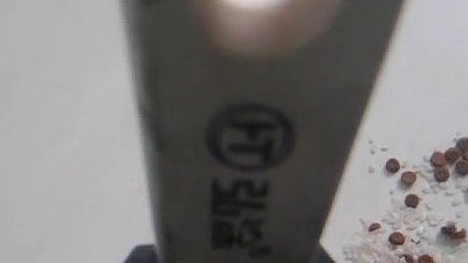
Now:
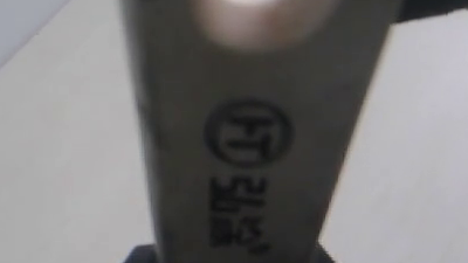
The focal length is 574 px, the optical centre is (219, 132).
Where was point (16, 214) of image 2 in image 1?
[38, 100]
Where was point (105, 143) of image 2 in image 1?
[122, 24]
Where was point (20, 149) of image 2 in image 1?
[33, 35]
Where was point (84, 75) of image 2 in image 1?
out of view
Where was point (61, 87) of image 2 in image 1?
out of view
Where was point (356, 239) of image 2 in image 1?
[391, 101]
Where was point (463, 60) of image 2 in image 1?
out of view
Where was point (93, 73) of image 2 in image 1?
out of view
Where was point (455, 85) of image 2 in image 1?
out of view
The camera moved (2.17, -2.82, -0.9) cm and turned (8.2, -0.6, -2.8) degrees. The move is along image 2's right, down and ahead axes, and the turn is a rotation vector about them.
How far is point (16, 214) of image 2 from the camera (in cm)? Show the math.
Same point in image 1: (38, 100)
Lens distortion: small
With the camera's turn undone = (38, 100) rotated by (-8.2, 0.6, 2.8) degrees = (44, 174)
Disparity in y = 174 - 214 = -40 px
Pixels from centre = 174 - 132 = 42 px
Depth = (focal length * move down - pixels from centre * move ahead) / disparity = (574 * (-2.82) - 42 * (-0.9)) / (-40) = (-1618.68 - (-37.8)) / (-40) = -1580.88 / (-40) = 39.5 cm
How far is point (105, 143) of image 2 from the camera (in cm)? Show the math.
Same point in image 1: (122, 24)
Lens distortion: small
With the camera's turn undone = (122, 24) rotated by (-8.2, 0.6, 2.8) degrees = (133, 103)
Disparity in y = 103 - 143 = -40 px
Pixels from centre = 103 - 132 = -29 px
Depth = (focal length * move down - pixels from centre * move ahead) / disparity = (574 * (-2.82) - (-29) * (-0.9)) / (-40) = (-1618.68 - 26.1) / (-40) = -1644.78 / (-40) = 41.1 cm
